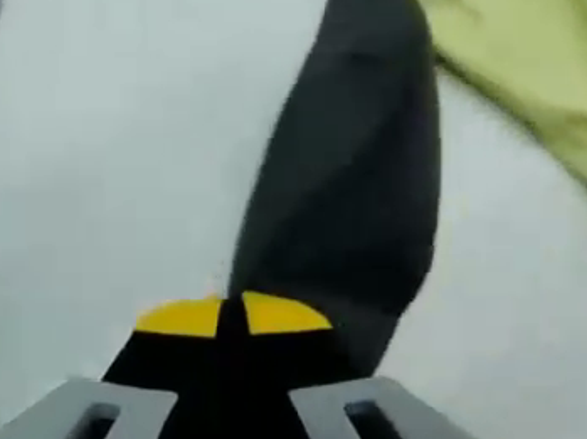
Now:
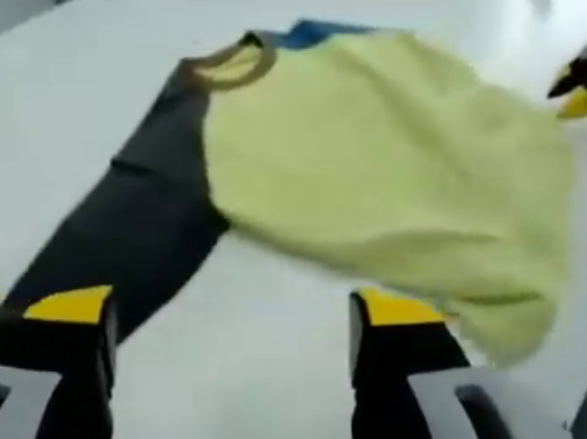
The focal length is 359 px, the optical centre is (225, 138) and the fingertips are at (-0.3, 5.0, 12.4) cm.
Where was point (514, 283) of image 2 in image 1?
out of view
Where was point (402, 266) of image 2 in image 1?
[581, 149]
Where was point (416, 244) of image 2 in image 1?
out of view
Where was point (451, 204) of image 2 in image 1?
out of view
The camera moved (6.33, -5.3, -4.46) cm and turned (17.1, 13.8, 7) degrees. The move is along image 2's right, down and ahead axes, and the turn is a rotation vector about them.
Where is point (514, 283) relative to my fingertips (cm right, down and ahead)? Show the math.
In image 1: out of view, so can't triangulate
Depth ≈ 17.2 cm
Right of the camera ≈ 19.9 cm
Down from the camera ≈ 10.0 cm
Offset = (right, down, depth) - fingertips = (19.9, 10.0, 17.2) - (-0.3, 5.0, 12.4) = (20.2, 5.0, 4.8) cm
Between the fingers? no
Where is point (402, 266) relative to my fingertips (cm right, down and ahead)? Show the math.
In image 1: (581, 149)
Lens distortion: too large to triangulate
Depth ≈ 20.7 cm
Right of the camera ≈ 11.8 cm
Down from the camera ≈ 8.5 cm
Offset = (right, down, depth) - fingertips = (11.8, 8.5, 20.7) - (-0.3, 5.0, 12.4) = (12.1, 3.5, 8.3) cm
Between the fingers? no
